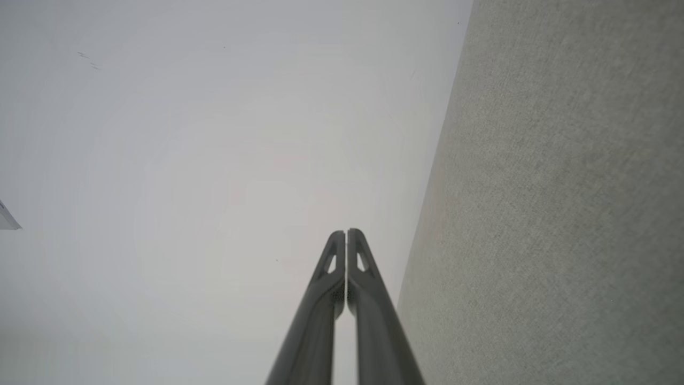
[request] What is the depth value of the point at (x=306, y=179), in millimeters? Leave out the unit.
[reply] 611
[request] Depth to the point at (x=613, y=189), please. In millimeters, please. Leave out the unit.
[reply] 124
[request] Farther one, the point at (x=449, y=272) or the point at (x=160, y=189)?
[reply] point at (x=160, y=189)
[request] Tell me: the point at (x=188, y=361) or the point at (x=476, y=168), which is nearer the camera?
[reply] point at (x=476, y=168)
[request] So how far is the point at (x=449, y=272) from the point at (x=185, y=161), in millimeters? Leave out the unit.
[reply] 572
